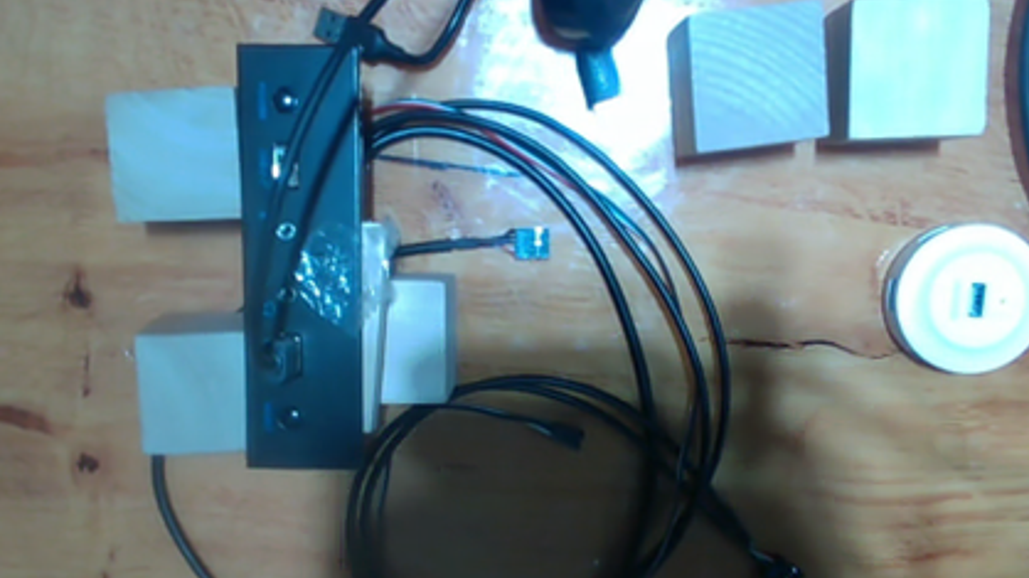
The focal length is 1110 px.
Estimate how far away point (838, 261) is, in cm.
46.4
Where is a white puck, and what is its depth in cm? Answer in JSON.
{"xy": [963, 284], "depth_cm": 44.3}
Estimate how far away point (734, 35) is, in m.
0.403
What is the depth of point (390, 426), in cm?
47.7
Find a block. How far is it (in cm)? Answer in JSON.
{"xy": [744, 55], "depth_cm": 40.4}
